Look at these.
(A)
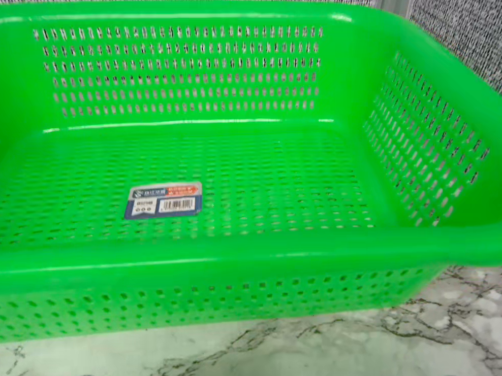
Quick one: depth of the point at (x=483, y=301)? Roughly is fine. About 8 inches
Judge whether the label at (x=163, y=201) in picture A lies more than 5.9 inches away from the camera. Yes
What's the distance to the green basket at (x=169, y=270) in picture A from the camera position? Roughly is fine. About 4 inches
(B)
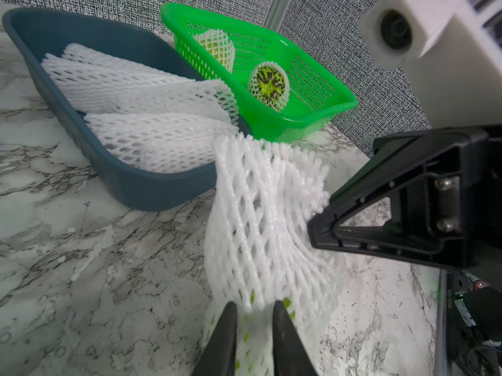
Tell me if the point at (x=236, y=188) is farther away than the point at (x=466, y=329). No
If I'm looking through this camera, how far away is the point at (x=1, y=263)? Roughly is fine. About 5 inches
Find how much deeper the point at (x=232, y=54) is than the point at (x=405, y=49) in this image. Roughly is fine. About 10 inches
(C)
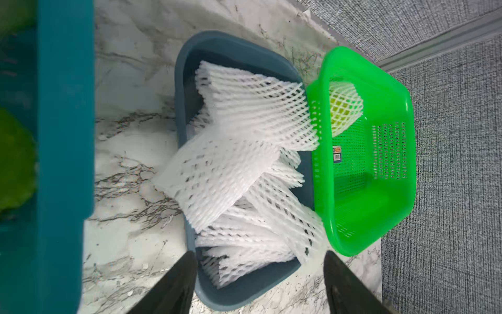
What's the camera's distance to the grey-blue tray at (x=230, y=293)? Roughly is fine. About 6 inches
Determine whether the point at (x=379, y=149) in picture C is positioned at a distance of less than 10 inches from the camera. No
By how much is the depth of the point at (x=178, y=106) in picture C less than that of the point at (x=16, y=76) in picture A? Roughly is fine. 7 inches
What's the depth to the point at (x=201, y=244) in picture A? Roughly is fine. About 5 inches
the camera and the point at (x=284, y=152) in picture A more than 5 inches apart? Yes
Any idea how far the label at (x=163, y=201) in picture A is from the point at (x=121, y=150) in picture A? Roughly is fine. About 3 inches
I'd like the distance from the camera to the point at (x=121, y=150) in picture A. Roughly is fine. About 12 inches
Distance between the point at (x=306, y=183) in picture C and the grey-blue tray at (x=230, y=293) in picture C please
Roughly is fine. About 5 inches
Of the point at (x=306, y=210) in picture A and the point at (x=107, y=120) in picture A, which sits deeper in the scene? The point at (x=107, y=120) in picture A
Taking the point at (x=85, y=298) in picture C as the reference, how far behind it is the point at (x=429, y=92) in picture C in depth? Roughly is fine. About 14 inches
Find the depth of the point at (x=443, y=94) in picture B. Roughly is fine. About 4 inches
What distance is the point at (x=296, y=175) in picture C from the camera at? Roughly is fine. About 8 inches
